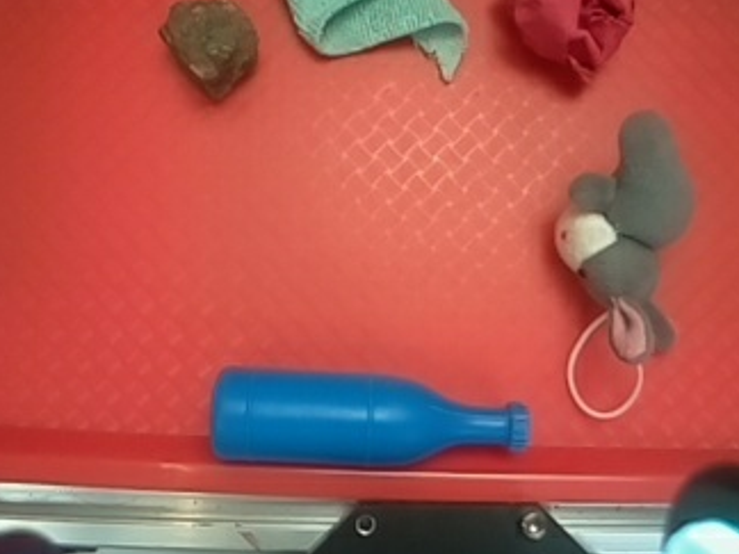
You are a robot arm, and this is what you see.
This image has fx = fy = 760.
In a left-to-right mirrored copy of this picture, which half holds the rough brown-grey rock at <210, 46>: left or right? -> Right.
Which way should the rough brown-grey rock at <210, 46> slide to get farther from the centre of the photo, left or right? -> Left.
